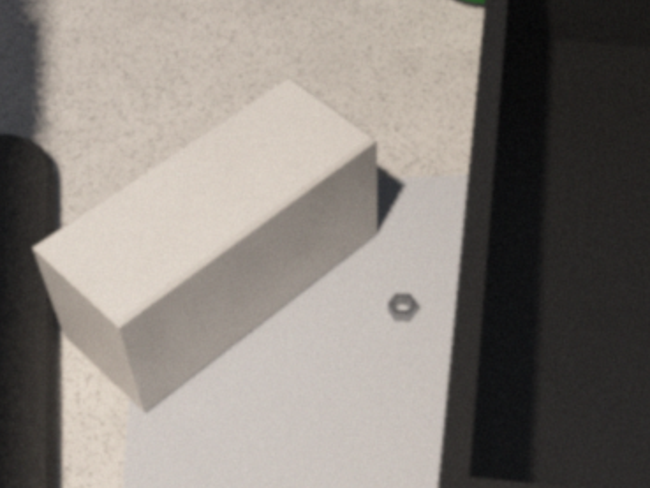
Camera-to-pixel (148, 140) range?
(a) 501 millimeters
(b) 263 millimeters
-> a
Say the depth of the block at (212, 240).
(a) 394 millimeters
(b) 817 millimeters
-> a
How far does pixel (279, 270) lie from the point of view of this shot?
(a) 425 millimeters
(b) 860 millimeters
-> a
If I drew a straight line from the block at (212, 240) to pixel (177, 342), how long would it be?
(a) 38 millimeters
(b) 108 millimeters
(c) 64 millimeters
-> a
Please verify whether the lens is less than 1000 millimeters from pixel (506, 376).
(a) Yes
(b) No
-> a
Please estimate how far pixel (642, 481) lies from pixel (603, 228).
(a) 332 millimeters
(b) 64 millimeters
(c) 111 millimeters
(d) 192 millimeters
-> c
